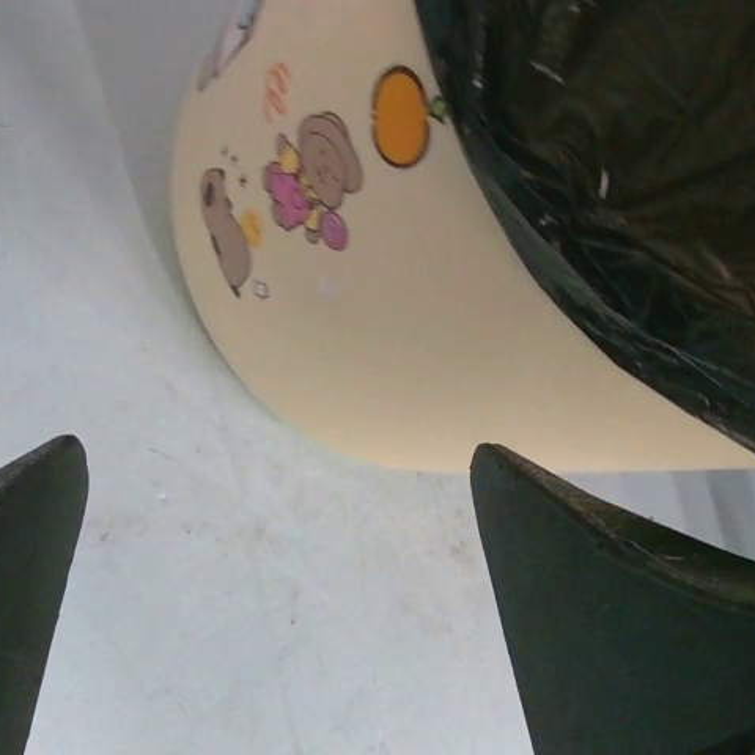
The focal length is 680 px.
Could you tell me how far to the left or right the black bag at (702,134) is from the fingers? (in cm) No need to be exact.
Right: 7 cm
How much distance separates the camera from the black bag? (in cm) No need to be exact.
Around 10 cm
